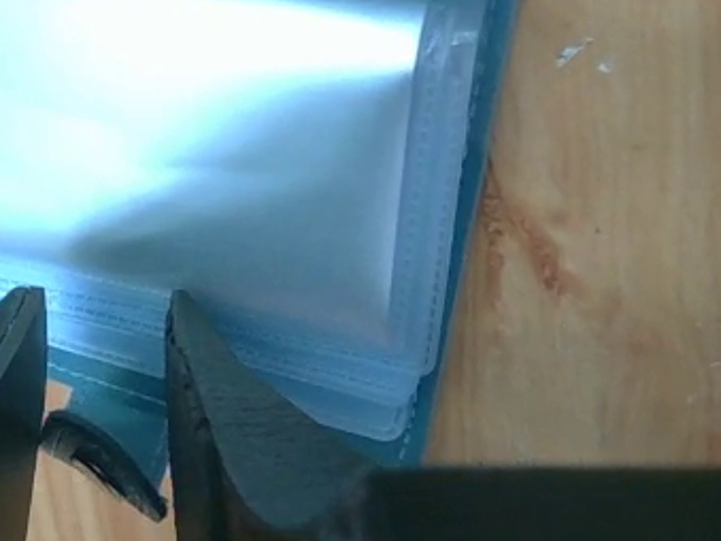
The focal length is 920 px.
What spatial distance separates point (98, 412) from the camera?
0.16m

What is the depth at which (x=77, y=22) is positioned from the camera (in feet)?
0.42

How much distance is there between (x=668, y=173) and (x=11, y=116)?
9.6cm

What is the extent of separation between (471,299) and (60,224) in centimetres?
6.5

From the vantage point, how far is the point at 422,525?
3.5 centimetres

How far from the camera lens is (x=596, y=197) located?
0.14 m

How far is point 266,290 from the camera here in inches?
5.51

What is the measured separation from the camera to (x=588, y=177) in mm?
135

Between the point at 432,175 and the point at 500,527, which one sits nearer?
the point at 500,527

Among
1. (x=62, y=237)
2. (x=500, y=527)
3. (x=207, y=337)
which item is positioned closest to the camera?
(x=500, y=527)

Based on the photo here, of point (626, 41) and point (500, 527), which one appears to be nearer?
point (500, 527)

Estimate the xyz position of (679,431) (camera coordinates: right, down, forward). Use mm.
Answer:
(43, 22, 145)

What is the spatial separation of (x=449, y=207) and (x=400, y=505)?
0.317 feet

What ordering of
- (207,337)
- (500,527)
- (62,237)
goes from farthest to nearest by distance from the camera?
(62,237) > (207,337) > (500,527)

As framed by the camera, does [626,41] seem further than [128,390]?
No

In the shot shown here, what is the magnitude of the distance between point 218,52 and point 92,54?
0.02 m

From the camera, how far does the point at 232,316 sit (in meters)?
0.14

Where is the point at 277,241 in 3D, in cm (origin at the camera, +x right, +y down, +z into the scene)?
(-1.2, -0.4, 13.6)

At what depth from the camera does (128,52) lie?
0.425 ft

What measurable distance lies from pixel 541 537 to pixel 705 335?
11.1cm

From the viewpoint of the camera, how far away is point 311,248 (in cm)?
13.5

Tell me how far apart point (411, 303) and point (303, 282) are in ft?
0.05

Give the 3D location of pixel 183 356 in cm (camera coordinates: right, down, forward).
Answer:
(-2.1, 1.1, 11.1)
